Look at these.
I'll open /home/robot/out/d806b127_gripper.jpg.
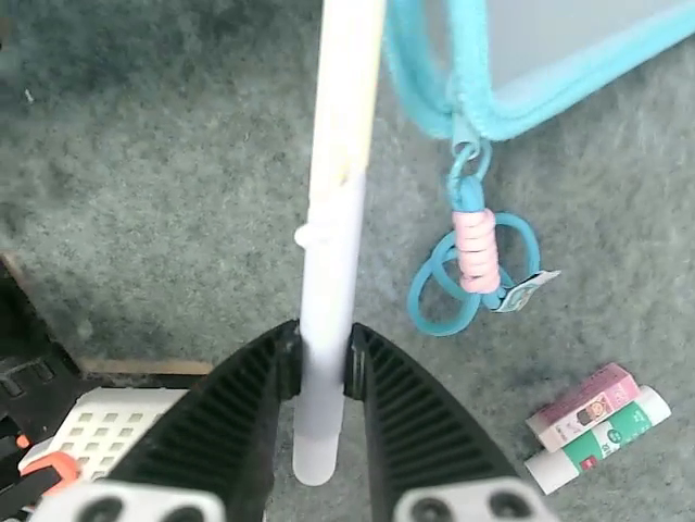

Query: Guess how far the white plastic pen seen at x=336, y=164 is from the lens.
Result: The white plastic pen seen at x=336, y=164 appears at a camera distance of 4.3 inches.
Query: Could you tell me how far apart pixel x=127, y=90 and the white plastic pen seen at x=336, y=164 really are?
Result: The straight-line distance between pixel x=127, y=90 and the white plastic pen seen at x=336, y=164 is 5.7 inches.
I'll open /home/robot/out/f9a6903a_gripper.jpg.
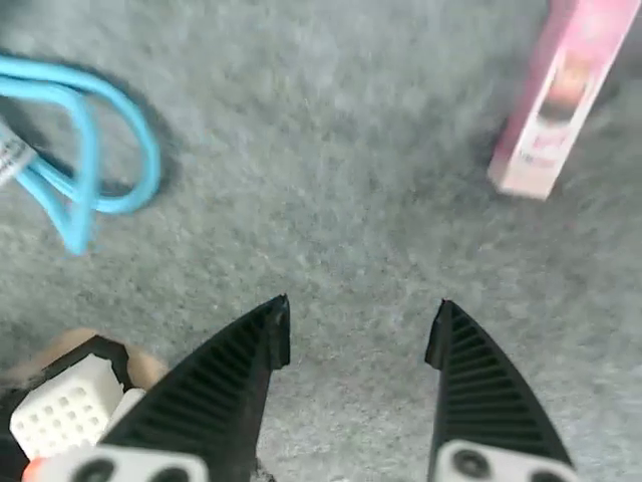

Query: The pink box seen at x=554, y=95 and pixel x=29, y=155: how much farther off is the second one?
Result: The distance from the camera to pixel x=29, y=155 exceeds that to the pink box seen at x=554, y=95 by 1.1 inches.
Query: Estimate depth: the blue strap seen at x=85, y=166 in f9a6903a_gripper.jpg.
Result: The picture puts the blue strap seen at x=85, y=166 in f9a6903a_gripper.jpg at a depth of 6.1 inches.
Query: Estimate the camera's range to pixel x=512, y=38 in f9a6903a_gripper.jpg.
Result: The estimated depth of pixel x=512, y=38 in f9a6903a_gripper.jpg from the camera is 5.4 inches.
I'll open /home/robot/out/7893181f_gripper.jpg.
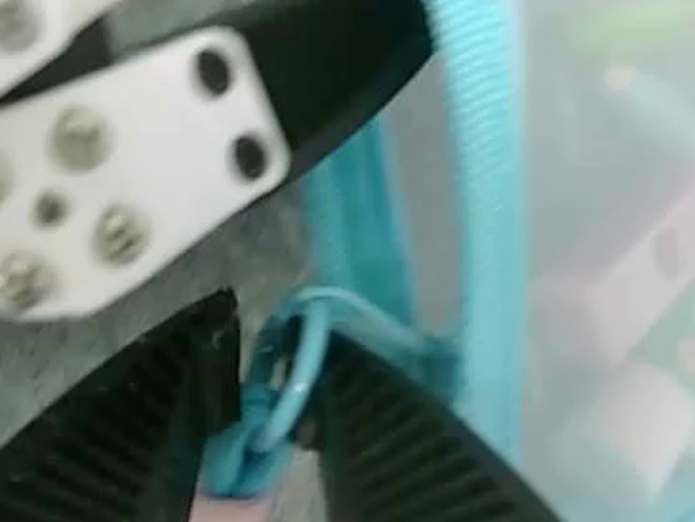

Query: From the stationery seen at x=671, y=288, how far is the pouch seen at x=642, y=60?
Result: The distance of the stationery seen at x=671, y=288 from the pouch seen at x=642, y=60 is about 2.6 inches.
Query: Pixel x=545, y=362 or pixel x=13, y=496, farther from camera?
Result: Between pixel x=545, y=362 and pixel x=13, y=496, the more distant from the lens is pixel x=545, y=362.
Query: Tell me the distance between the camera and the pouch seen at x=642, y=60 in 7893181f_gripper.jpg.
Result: The distance from the camera to the pouch seen at x=642, y=60 in 7893181f_gripper.jpg is 9.6 inches.
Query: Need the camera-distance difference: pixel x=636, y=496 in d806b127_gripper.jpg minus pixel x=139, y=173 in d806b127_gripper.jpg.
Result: Measured from the camera, pixel x=636, y=496 in d806b127_gripper.jpg sits behind pixel x=139, y=173 in d806b127_gripper.jpg by 3.0 inches.
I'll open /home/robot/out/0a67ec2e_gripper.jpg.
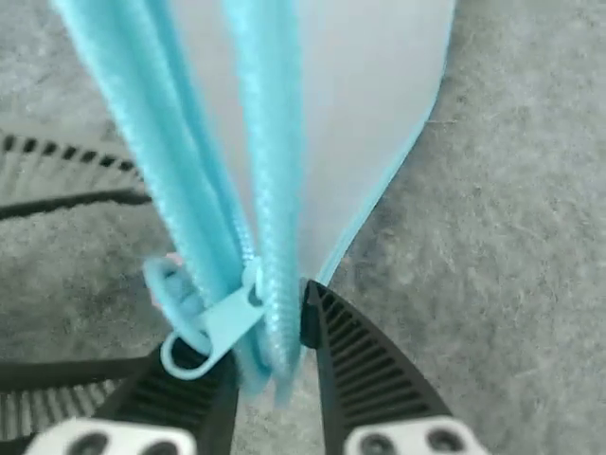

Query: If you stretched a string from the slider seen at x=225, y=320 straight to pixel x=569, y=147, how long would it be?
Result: As the crow flies, the slider seen at x=225, y=320 to pixel x=569, y=147 is 9.8 inches.
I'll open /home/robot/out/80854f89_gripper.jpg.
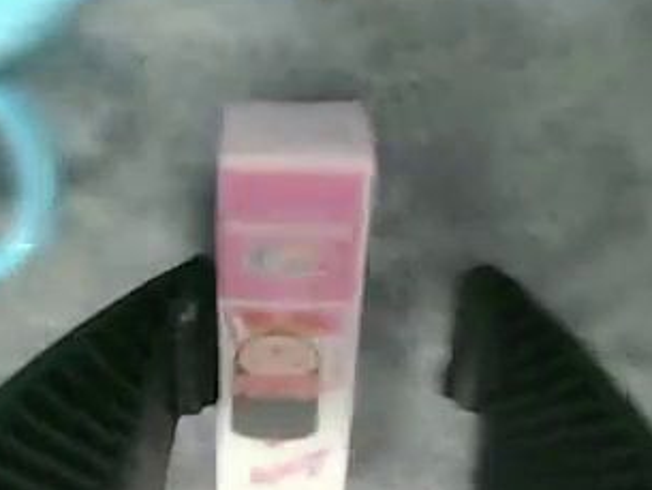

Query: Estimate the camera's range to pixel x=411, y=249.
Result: The depth of pixel x=411, y=249 is 4.6 inches.
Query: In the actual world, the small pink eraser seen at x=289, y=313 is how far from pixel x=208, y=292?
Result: From the small pink eraser seen at x=289, y=313 to pixel x=208, y=292 it is 0.5 inches.
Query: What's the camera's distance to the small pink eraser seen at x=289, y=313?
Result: The small pink eraser seen at x=289, y=313 lies at roughly 4.5 inches from the camera.
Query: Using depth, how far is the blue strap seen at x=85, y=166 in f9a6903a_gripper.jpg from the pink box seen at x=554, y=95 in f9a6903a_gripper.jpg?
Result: The pink box seen at x=554, y=95 in f9a6903a_gripper.jpg lies at a distance from the blue strap seen at x=85, y=166 in f9a6903a_gripper.jpg of about 6.0 inches.
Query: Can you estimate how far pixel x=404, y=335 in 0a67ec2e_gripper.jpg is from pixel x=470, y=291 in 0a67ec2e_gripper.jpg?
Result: From pixel x=470, y=291 in 0a67ec2e_gripper.jpg to pixel x=404, y=335 in 0a67ec2e_gripper.jpg it is 1.8 inches.
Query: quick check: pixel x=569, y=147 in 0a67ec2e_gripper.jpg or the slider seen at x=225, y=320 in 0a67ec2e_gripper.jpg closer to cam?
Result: Looking at pixel x=569, y=147 in 0a67ec2e_gripper.jpg and the slider seen at x=225, y=320 in 0a67ec2e_gripper.jpg, the camera sits closer to the slider seen at x=225, y=320 in 0a67ec2e_gripper.jpg.
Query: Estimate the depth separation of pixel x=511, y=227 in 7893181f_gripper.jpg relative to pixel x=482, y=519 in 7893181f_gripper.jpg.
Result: The offset in depth of pixel x=511, y=227 in 7893181f_gripper.jpg relative to pixel x=482, y=519 in 7893181f_gripper.jpg is 1.7 inches.
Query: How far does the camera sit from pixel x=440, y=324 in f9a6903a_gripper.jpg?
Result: The estimated depth of pixel x=440, y=324 in f9a6903a_gripper.jpg from the camera is 4.7 inches.
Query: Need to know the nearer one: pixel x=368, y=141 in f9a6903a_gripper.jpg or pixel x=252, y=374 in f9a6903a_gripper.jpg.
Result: Looking at pixel x=368, y=141 in f9a6903a_gripper.jpg and pixel x=252, y=374 in f9a6903a_gripper.jpg, the camera sits closer to pixel x=252, y=374 in f9a6903a_gripper.jpg.
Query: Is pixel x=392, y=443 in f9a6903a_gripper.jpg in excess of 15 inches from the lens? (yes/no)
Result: no
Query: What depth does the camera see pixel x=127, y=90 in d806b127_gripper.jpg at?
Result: The depth at pixel x=127, y=90 in d806b127_gripper.jpg is 8.2 inches.
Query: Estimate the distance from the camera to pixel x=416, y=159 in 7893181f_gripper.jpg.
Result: Pixel x=416, y=159 in 7893181f_gripper.jpg sits 9.1 inches from the camera.
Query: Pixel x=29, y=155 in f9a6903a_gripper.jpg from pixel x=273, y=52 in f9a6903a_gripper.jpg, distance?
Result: A straight line from pixel x=29, y=155 in f9a6903a_gripper.jpg to pixel x=273, y=52 in f9a6903a_gripper.jpg would be 3.8 inches long.
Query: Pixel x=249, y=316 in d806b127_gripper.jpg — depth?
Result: From where the picture was taken, pixel x=249, y=316 in d806b127_gripper.jpg is about 9.4 inches away.
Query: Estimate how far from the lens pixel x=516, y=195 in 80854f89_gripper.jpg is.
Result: The picture puts pixel x=516, y=195 in 80854f89_gripper.jpg at a depth of 4.5 inches.
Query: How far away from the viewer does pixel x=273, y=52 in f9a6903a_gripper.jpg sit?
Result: From the look of it, pixel x=273, y=52 in f9a6903a_gripper.jpg is 5.6 inches from the camera.
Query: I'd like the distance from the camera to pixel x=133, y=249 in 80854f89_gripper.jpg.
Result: The distance from the camera to pixel x=133, y=249 in 80854f89_gripper.jpg comes out to 4.7 inches.
